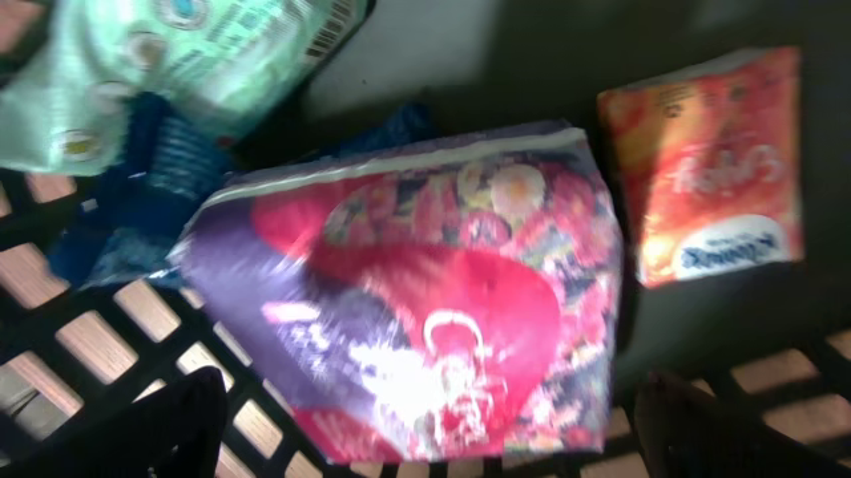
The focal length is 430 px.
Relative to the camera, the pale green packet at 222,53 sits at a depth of 12.8 centimeters.
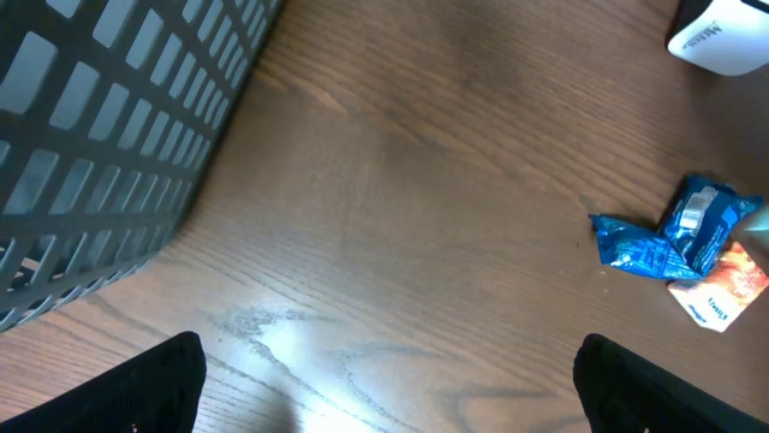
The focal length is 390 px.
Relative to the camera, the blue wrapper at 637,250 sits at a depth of 35.2 centimeters.
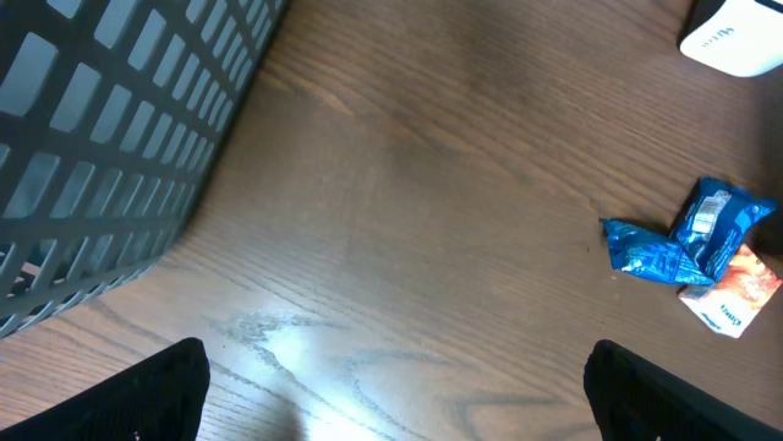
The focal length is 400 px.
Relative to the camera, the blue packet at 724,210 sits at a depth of 35.7 centimeters.
